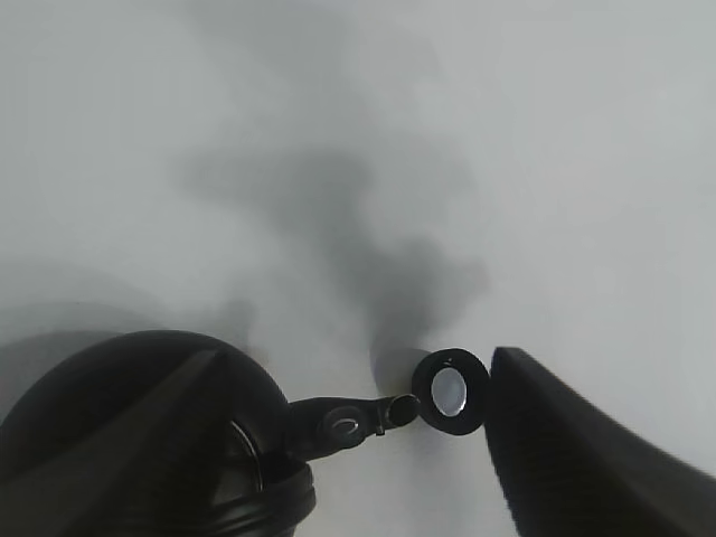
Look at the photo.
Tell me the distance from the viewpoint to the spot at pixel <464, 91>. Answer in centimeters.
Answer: Roughly 43.2 cm.
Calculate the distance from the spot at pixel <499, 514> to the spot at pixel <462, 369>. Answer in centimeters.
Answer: About 9.6 cm apart.
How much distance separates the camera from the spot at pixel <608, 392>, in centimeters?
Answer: That's 42.2 cm.
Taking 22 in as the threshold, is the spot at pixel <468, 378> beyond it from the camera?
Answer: No
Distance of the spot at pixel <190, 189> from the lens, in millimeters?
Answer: The camera is 327 mm from the spot at pixel <190, 189>.
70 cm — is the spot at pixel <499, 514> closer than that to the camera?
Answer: Yes
